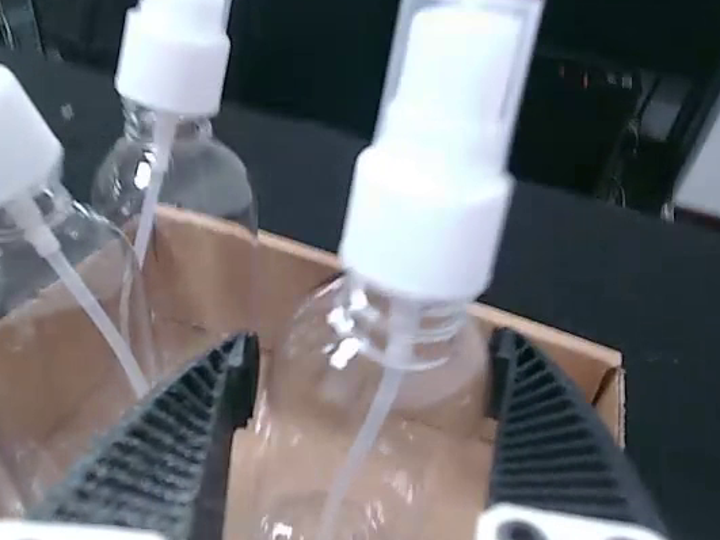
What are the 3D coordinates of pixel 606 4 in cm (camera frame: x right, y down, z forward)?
(57.7, -62.2, 145.6)

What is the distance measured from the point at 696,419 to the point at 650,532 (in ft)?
0.606

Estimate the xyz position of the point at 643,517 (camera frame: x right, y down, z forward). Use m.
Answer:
(0.037, 0.032, 0.083)

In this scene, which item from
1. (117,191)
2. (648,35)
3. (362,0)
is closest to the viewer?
(117,191)

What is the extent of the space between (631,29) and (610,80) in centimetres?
13.1

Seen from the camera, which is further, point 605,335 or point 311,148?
point 311,148

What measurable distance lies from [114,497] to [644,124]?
1.764 m

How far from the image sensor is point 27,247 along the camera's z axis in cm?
12.0

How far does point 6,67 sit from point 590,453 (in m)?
0.470

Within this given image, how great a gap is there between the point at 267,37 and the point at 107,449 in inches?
22.08

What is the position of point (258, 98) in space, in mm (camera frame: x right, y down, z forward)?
(-105, -178, 626)

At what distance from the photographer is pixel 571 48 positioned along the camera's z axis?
4.987 feet

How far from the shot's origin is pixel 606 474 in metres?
0.091

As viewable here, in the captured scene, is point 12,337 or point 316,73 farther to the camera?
point 316,73

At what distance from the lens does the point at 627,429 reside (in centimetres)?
23.5

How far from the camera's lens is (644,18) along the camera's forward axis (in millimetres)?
1456

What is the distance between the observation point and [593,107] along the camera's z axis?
5.317 feet

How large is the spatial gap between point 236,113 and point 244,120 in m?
0.010

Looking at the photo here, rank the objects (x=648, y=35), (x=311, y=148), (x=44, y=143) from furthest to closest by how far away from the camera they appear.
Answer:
(x=648, y=35) → (x=311, y=148) → (x=44, y=143)

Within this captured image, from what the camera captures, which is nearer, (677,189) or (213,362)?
(213,362)

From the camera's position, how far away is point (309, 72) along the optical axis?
632mm

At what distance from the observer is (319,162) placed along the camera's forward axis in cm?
35.2

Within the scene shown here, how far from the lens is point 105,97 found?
0.395 m
